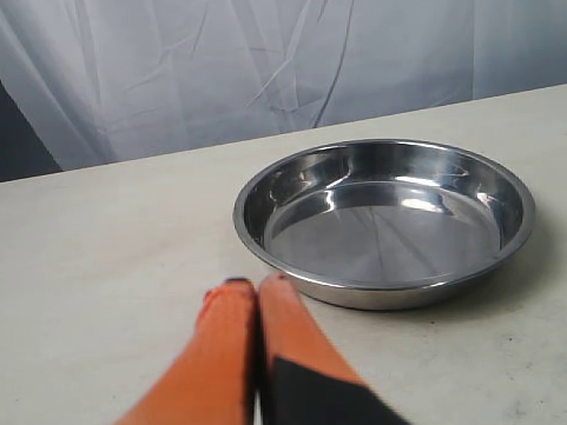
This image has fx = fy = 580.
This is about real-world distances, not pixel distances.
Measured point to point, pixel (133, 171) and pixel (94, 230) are 14 cm apart.
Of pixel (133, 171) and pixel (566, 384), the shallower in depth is pixel (566, 384).
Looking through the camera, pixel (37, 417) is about 37 cm away.
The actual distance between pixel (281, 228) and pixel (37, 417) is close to 25 cm.
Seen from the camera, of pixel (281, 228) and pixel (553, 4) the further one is pixel (553, 4).
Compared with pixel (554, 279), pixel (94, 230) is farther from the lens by 12 cm.
